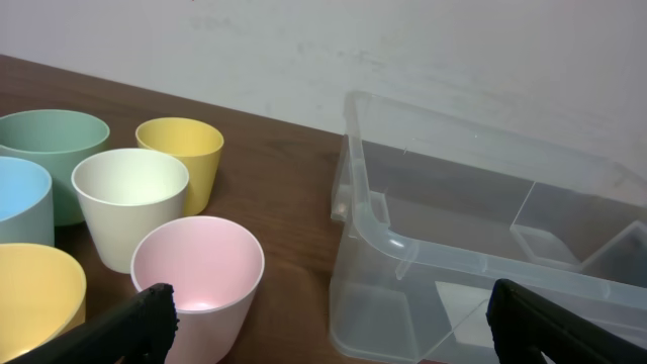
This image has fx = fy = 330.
Lateral offset direction of the pink cup at 198,254 relative to the TCP: left or right?
[a] right
[b] left
-> [b] left
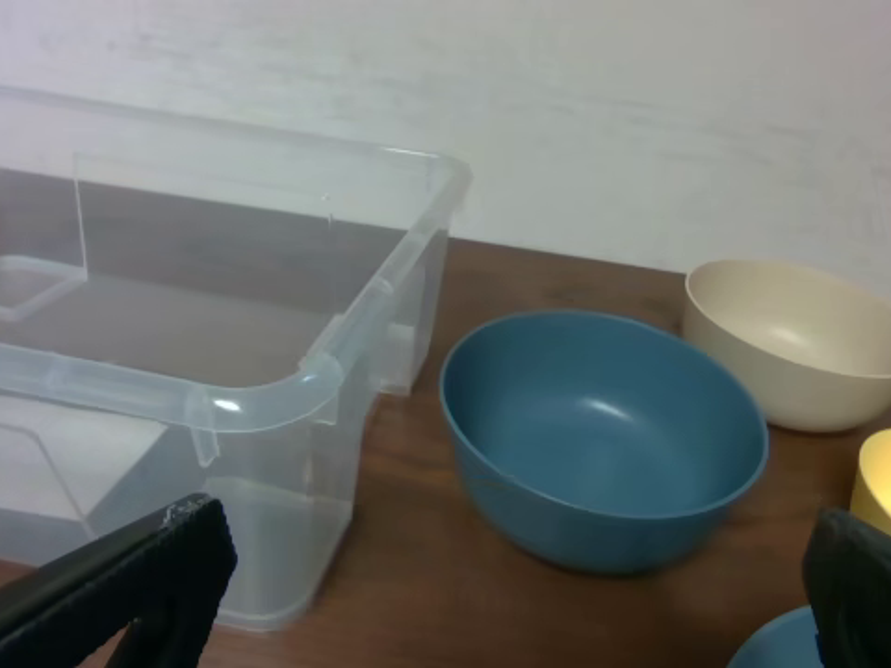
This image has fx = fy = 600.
Lateral offset direction of the blue-grey bowl at 611,442 relative to the TCP: left or right?
[a] right
[b] left
-> [a] right
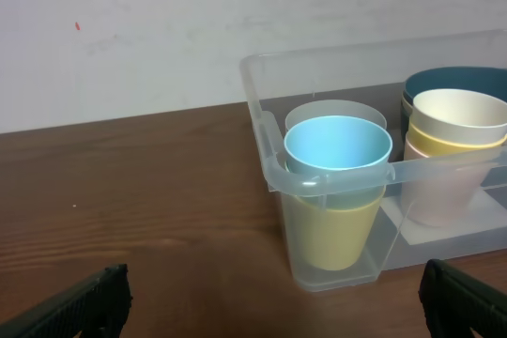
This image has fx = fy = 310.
Lateral offset direction of the yellow cup at 332,230 relative to the TCP: left or right?
[a] left
[b] right
-> [b] right
